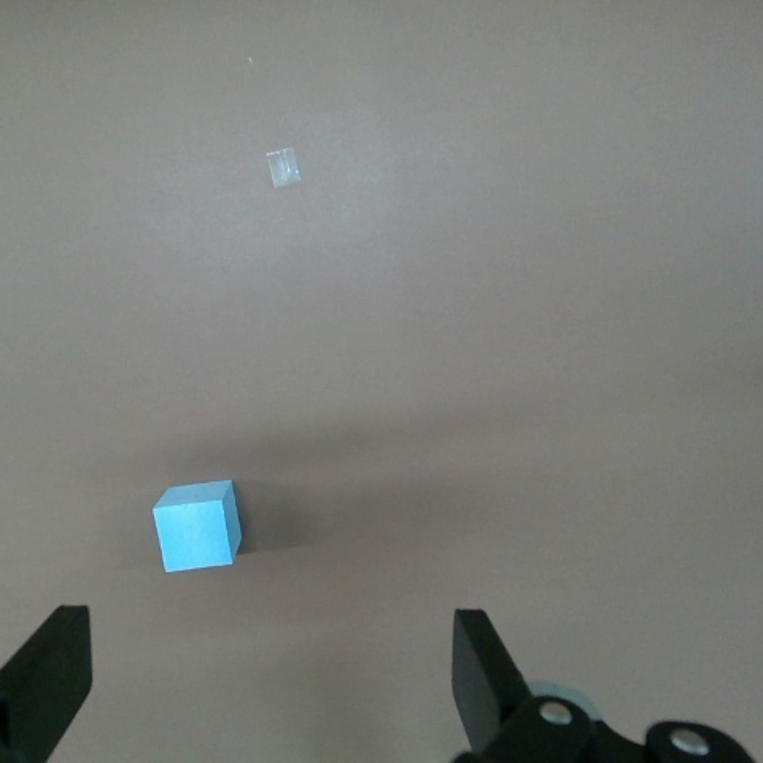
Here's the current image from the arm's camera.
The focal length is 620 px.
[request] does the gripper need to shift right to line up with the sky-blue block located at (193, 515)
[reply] no
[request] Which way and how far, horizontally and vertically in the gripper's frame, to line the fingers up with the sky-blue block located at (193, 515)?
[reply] 94 mm to the left, then 80 mm down
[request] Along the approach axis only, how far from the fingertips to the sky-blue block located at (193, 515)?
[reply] 362 mm
